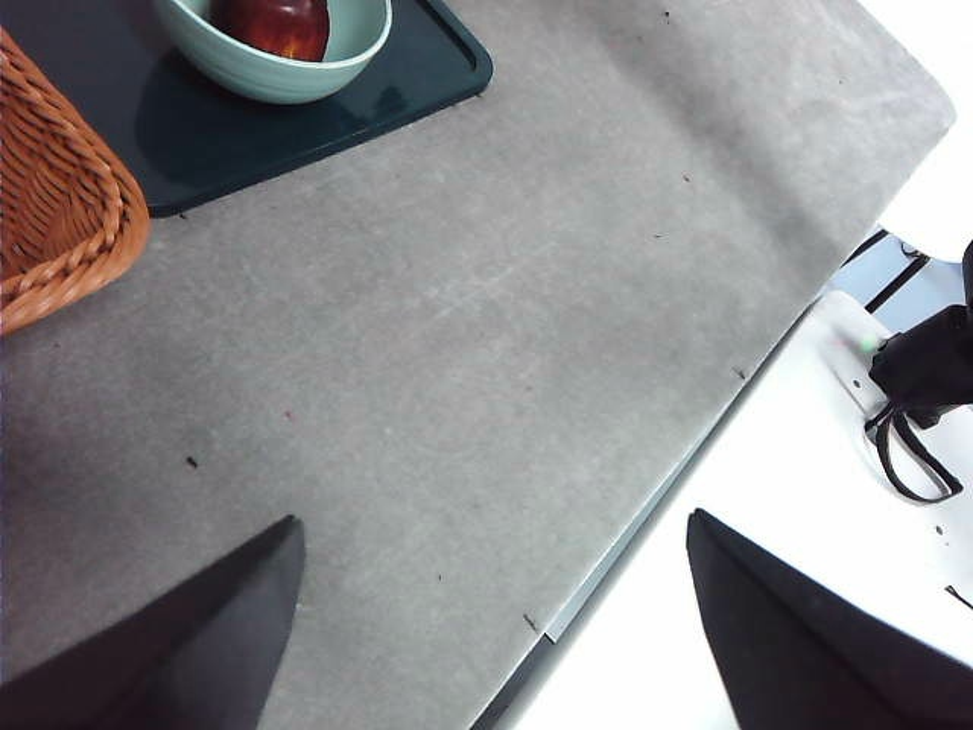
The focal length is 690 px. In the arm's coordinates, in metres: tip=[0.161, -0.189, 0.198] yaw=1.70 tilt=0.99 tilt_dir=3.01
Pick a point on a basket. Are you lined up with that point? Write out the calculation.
Basket: at (72, 204)
Where the gripper would land if lowered vertically: (331, 689)
Gap right in the picture ≈ -0.126 m
Gap up in the picture ≈ 0.151 m
Picture right, in the arm's axes = (cos(yaw), sin(yaw)) = (cos(1.70), sin(1.70)) = (-0.129, 0.992)
Picture up, in the arm's axes = (-sin(yaw), cos(yaw)) = (-0.992, -0.129)
Move = gap right × picture right + gap up × picture up = -0.126 × (-0.129, 0.992) + 0.151 × (-0.992, -0.129) = (-0.134, -0.144) m
Goal = tip + move = (0.161, -0.189) + (-0.134, -0.144) = (0.027, -0.333) m
Distance to move = √((-0.134)² + (-0.144)²) = 0.197 m
Lined up (within 0.02 m)? 0.197 ≥ 0.02, so no
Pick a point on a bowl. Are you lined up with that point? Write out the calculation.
Bowl: at (265, 76)
Where the gripper would land if lowered vertically: (331, 689)
Gap right in the picture ≈ -0.074 m
Gap up in the picture ≈ 0.255 m
Picture right, in the arm's axes = (cos(yaw), sin(yaw)) = (cos(1.70), sin(1.70)) = (-0.129, 0.992)
Picture up, in the arm's axes = (-sin(yaw), cos(yaw)) = (-0.992, -0.129)
Move = gap right × picture right + gap up × picture up = -0.074 × (-0.129, 0.992) + 0.255 × (-0.992, -0.129) = (-0.243, -0.106) m
Goal = tip + move = (0.161, -0.189) + (-0.243, -0.106) = (-0.082, -0.295) m
Distance to move = √((-0.243)² + (-0.106)²) = 0.265 m
Lined up (within 0.02 m)? 0.265 ≥ 0.02, so no
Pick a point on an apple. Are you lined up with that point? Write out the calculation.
Apple: at (292, 29)
Where the gripper would land if lowered vertically: (331, 689)
Gap right in the picture ≈ -0.066 m
Gap up in the picture ≈ 0.282 m
Picture right, in the arm's axes = (cos(yaw), sin(yaw)) = (cos(1.70), sin(1.70)) = (-0.129, 0.992)
Picture up, in the arm's axes = (-sin(yaw), cos(yaw)) = (-0.992, -0.129)
Move = gap right × picture right + gap up × picture up = -0.066 × (-0.129, 0.992) + 0.282 × (-0.992, -0.129) = (-0.271, -0.102) m
Goal = tip + move = (0.161, -0.189) + (-0.271, -0.102) = (-0.110, -0.291) m
Distance to move = √((-0.271)² + (-0.102)²) = 0.290 m
Lined up (within 0.02 m)? 0.290 ≥ 0.02, so no
